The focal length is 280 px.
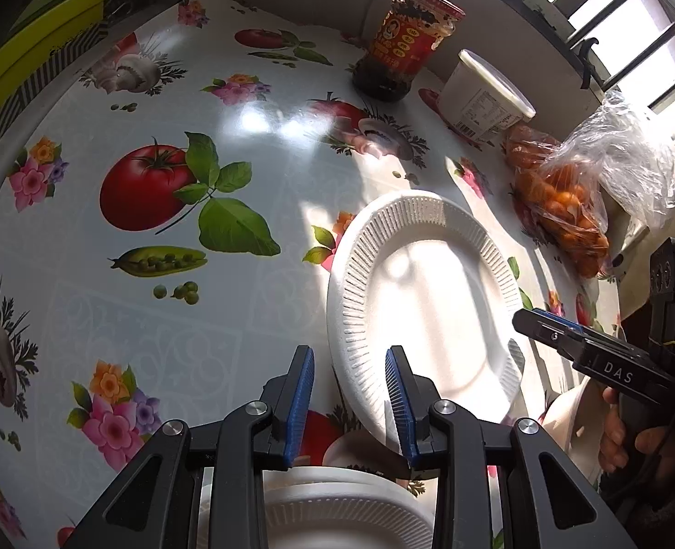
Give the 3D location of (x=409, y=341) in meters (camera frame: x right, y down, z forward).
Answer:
(0.043, 0.040, 0.161)

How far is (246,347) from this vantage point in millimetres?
132

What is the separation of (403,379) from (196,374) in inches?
3.80

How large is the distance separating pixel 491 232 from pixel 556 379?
16.9 cm

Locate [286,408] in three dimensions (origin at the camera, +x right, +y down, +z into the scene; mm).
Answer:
(-16, 41, 78)

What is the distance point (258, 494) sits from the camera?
1.95 inches

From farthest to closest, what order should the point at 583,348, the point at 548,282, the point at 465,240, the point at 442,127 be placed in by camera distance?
the point at 442,127
the point at 548,282
the point at 465,240
the point at 583,348

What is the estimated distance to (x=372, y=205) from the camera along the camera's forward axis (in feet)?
0.525

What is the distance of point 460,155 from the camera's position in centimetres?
27.1

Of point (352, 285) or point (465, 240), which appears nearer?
point (352, 285)

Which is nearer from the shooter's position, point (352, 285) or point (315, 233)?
point (352, 285)

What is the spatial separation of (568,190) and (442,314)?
0.911 ft

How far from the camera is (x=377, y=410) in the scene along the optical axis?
125 mm

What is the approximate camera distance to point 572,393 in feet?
0.528

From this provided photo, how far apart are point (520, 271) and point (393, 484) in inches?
8.79

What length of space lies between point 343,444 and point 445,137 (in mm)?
309

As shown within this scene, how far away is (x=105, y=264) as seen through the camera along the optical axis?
117mm

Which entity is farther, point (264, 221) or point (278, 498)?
point (264, 221)

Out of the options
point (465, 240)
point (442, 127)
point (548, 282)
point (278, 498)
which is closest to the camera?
point (278, 498)

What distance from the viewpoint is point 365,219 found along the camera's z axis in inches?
6.01

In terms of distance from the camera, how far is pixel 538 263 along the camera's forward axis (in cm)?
25.8

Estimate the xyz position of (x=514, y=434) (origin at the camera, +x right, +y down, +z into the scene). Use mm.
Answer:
(50, 45, 58)

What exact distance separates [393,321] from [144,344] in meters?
0.137
